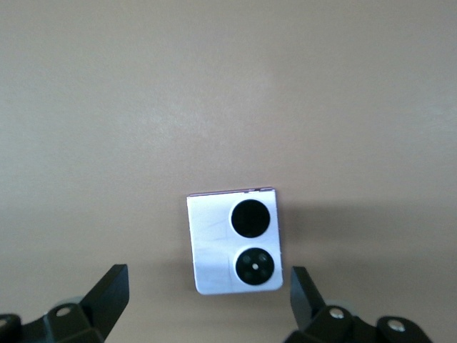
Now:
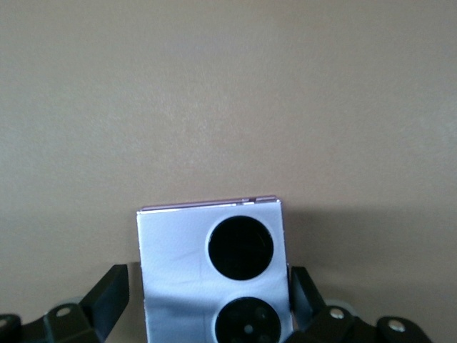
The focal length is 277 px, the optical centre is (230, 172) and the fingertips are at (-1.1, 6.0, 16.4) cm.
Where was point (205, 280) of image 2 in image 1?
[229, 237]
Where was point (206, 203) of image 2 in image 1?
[229, 191]
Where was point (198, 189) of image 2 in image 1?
[222, 182]
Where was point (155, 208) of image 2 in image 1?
[197, 194]
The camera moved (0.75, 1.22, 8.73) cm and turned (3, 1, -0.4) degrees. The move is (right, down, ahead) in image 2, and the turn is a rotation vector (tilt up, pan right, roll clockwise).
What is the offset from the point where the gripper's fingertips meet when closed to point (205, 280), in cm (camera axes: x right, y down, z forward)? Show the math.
Match in image 1: (229, 237)
Lens distortion: small
Corrected for the turn = (229, 237) rotated by (-3, -1, 0.4) degrees = (224, 252)
Parallax in y = 252 − 280 = -28 px
Pixels from centre = 252 − 172 = 80 px
Depth = (focal length × move down − pixels from centre × move ahead) / parallax = (277 × 1.22 − 80 × 8.73) / (-28) = (337.94 − 698.4) / (-28) = -360.46 / (-28) = 12.9 cm
Right of the camera = (x − centre x) × depth / focal length = (205 − 230) × 12.9 / 277 = -1.2 cm
Down from the camera = (y − centre y) × depth / focal length = (280 − 172) × 12.9 / 277 = 5.0 cm
From the fingertips = (right, down, depth) − fingertips = (-1.2, 5.0, 12.9) − (-1.1, 6.0, 16.4) = (-0.1, -1.0, -3.5) cm
Is that point where the fingertips would close? maybe
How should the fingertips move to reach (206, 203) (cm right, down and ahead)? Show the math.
Match in image 1: (229, 191)
Lens distortion: small
Corrected for the turn = (229, 191) rotated by (-3, -1, 0.4) degrees = (224, 206)
Parallax in x = 224 − 206 = 18 px
Pixels from centre = 224 − 230 = -6 px
Depth = (focal length × move right − pixels from centre × move ahead) / parallax = (277 × 0.75 − (-6) × 8.73) / 18 = (207.75 − (-52.38)) / 18 = 260.13 / 18 = 14.5 cm
Right of the camera = (x − centre x) × depth / focal length = (206 − 230) × 14.5 / 277 = -1.3 cm
Down from the camera = (y − centre y) × depth / focal length = (203 − 172) × 14.5 / 277 = 1.6 cm
From the fingertips = (right, down, depth) − fingertips = (-1.3, 1.6, 14.5) − (-1.1, 6.0, 16.4) = (-0.2, -4.4, -1.9) cm
Is that point where the fingertips would close? no
